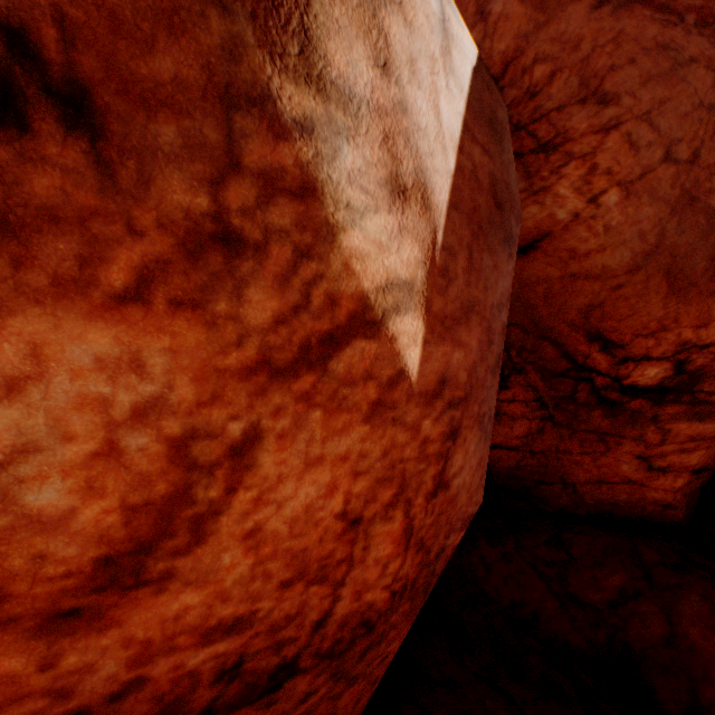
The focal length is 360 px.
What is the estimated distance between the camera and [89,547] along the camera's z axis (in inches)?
69.3

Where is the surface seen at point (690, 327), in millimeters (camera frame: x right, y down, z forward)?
(5214, -463, 5590)

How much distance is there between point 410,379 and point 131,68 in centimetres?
215

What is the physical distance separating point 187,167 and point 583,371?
704cm

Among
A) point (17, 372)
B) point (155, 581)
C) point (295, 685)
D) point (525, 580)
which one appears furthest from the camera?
point (525, 580)

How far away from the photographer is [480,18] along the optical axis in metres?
5.94

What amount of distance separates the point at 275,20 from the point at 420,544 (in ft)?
12.4

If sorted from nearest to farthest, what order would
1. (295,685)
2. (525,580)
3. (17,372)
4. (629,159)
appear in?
1. (17,372)
2. (295,685)
3. (629,159)
4. (525,580)

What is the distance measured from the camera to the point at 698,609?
5.08m

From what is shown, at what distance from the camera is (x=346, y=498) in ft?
8.54

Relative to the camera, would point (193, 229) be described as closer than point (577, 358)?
Yes

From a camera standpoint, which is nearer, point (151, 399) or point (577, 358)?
point (151, 399)

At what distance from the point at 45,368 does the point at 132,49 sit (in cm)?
127

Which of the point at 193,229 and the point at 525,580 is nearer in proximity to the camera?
the point at 193,229

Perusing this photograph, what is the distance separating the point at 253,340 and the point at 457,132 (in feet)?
7.99

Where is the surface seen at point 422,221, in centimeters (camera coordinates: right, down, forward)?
(47, -98, 259)

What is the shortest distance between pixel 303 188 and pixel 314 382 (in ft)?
3.50

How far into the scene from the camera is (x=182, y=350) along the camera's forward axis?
1.72 m

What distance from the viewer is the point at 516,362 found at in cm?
696

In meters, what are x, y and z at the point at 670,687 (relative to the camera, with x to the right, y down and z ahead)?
(3.97, 4.18, 4.52)

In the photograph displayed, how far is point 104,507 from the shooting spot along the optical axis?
1.74 m

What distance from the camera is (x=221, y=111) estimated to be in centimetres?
152

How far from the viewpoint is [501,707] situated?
4.00 meters
